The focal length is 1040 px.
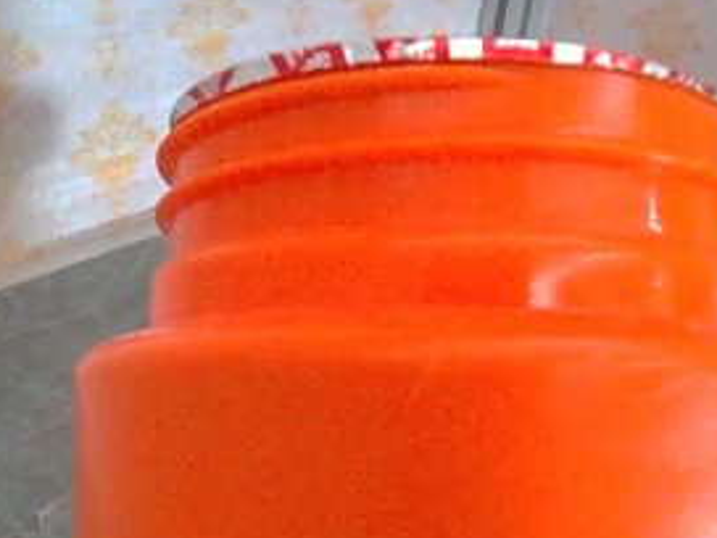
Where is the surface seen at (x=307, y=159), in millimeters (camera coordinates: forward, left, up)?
(62, 3, 6)

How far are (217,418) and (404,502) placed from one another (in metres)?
0.011

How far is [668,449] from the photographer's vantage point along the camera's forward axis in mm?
53

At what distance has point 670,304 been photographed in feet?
0.200

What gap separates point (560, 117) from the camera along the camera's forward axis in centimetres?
6.2

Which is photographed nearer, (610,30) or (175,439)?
(175,439)

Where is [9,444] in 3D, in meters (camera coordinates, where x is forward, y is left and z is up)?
(0.462, 0.153, -0.078)

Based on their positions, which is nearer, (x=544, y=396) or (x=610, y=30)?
(x=544, y=396)

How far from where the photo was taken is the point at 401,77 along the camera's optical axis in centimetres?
6.2

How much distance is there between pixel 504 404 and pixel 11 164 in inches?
22.51

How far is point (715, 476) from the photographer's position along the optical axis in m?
0.054

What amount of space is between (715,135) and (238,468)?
38 millimetres

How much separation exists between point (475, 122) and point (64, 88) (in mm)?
561

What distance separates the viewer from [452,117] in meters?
0.062

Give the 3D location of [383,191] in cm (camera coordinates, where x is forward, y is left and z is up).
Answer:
(6.1, -0.2, 0.4)

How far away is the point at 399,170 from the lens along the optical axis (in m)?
0.061

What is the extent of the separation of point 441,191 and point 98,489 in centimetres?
2.7

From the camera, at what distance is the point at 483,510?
5.1cm

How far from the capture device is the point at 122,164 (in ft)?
2.099

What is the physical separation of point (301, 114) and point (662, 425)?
0.028m
